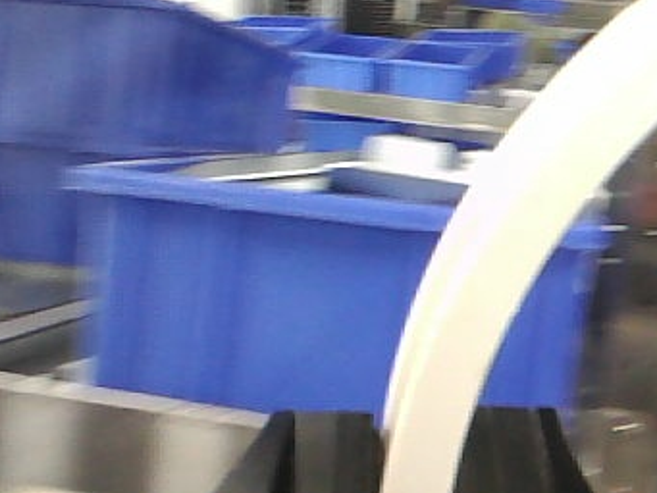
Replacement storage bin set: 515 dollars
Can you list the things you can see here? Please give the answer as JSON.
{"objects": ["white curved pipe-like object", "large blue bin", "smaller blue bins", "metal shelving", "black gripper fingers"]}
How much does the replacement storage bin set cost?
The replacement storage bin set costs 515 dollars.
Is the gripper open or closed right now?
The gripper looks closed around the white curved object, or nearly so.
I'd like to know which is nearer the camera: point x=586, y=293 or the PVC pipe at x=513, y=168.
The PVC pipe at x=513, y=168
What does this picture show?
A slightly blurry view of blue plastic bins on metal shelves, with a curved white pipe-like object in the foreground and black gripper fingers at the bottom edge.
